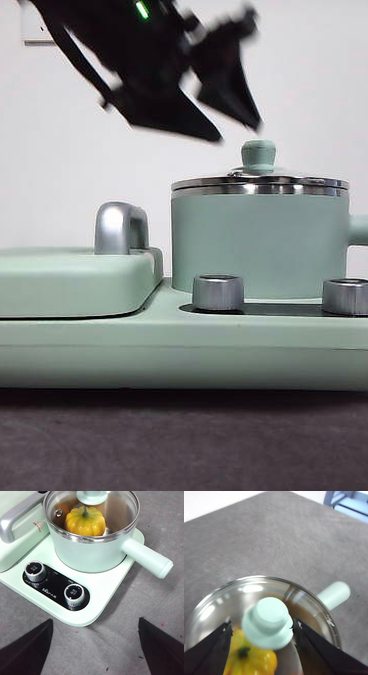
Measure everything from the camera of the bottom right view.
1. if the hand moves 40 mm straight ahead, does it still fall short of the knob near (268, 623)
Yes or no?
No.
2. How far must I translate sideways so my jaws align with the knob near (268, 623)?
3 mm right.
